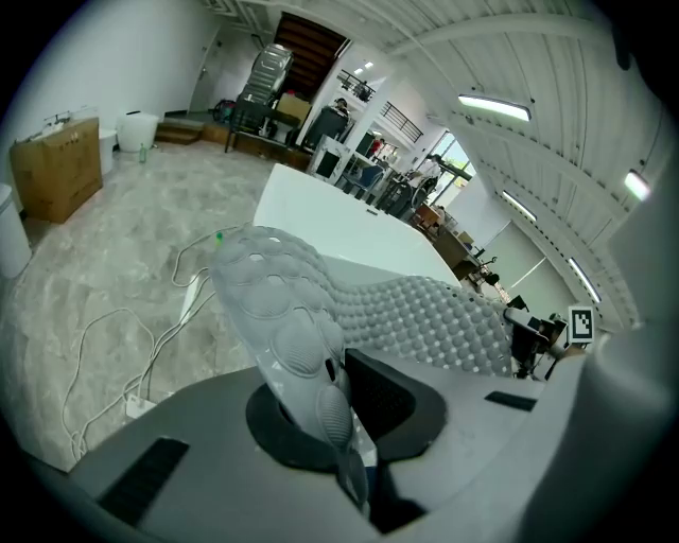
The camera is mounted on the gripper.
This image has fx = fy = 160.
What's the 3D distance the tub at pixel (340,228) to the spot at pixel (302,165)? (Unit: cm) My estimate is 282.1 cm.
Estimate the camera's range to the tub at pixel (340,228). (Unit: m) Close to 0.650 m.
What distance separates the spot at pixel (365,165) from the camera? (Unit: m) Somewhere near 2.803 m.
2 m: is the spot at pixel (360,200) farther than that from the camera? no
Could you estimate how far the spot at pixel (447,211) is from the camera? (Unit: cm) It's 511.5 cm away.
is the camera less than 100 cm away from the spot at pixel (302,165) no
